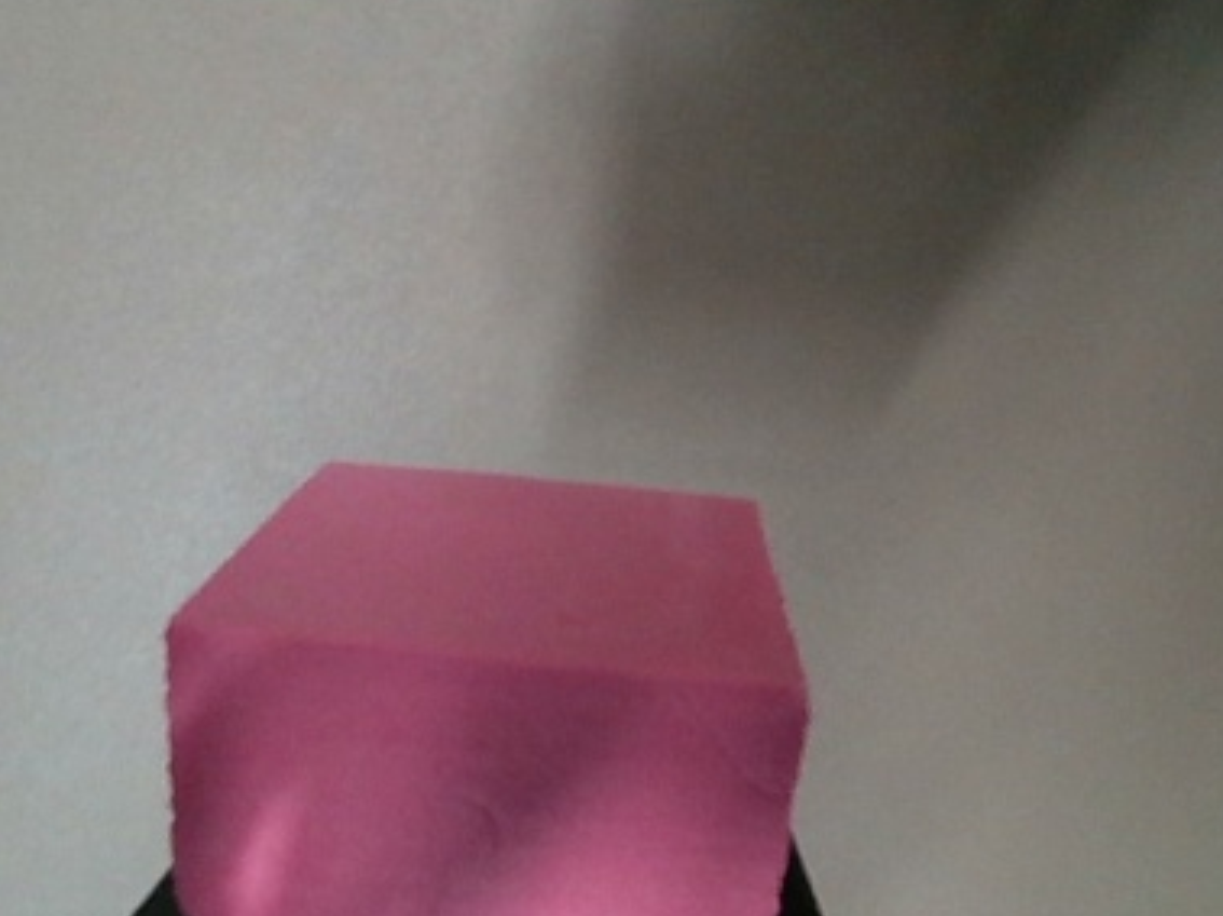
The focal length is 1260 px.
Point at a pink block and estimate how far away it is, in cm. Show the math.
Pixel: (490, 710)
Endpoints: (175, 800), (784, 861)
Span in the image = √((784 − 175)² + (861 − 800)²) = 612 px
True span ≈ 5.8 cm
Distance from the camera = focal length × true span / span in the image = 1260 × 5.8 / 612 = 11.9 cm
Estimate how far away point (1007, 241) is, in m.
0.244
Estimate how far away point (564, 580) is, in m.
0.138
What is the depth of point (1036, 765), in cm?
28.7
